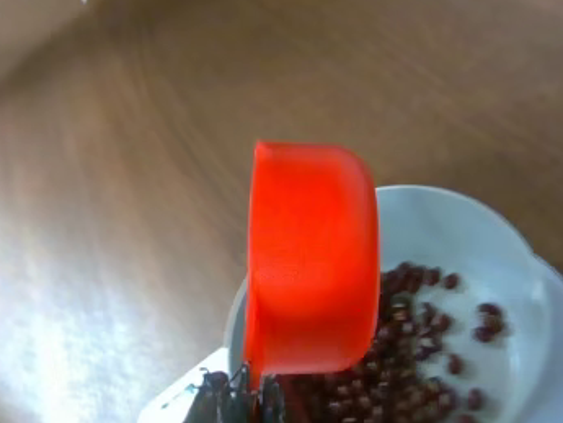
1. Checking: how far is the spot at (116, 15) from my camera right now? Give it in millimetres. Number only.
777
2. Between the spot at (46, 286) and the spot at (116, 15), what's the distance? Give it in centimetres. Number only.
48.5
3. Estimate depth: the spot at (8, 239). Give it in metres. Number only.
0.532
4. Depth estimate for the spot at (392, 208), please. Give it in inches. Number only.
9.1
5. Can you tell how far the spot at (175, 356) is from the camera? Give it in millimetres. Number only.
341
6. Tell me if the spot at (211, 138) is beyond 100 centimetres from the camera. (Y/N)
N
